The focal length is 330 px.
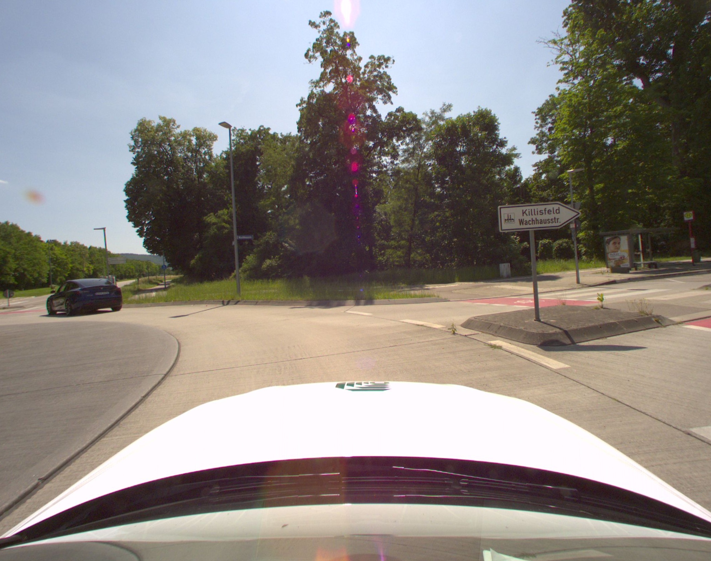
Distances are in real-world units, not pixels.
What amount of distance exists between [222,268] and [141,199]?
12898 millimetres

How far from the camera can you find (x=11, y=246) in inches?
2648

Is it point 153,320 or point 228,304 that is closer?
point 153,320

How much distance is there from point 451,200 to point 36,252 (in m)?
96.1

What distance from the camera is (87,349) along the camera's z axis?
21.6 ft

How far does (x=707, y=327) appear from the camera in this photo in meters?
5.94

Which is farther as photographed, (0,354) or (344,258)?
(344,258)

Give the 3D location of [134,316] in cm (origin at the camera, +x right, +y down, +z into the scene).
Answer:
(-828, 129, 1253)

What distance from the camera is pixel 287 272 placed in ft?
87.0

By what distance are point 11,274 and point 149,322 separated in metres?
84.1

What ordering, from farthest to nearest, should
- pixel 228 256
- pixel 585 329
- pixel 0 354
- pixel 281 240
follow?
pixel 228 256 → pixel 281 240 → pixel 0 354 → pixel 585 329

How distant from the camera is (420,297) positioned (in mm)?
12673

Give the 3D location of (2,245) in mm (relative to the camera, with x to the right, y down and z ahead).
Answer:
(-69487, -6849, 64977)

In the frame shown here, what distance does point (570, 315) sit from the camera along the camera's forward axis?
6679mm

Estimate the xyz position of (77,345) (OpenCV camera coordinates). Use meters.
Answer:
(-5.77, 1.31, 6.99)

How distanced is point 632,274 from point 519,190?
2384 centimetres

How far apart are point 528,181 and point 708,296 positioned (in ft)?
129

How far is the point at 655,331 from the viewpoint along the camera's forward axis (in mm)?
5920

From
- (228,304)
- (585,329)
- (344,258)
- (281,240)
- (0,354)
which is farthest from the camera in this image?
(281,240)

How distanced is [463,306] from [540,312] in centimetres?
312

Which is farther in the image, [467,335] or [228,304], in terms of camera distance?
[228,304]

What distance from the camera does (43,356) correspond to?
615 centimetres

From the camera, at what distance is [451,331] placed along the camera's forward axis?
6705 mm
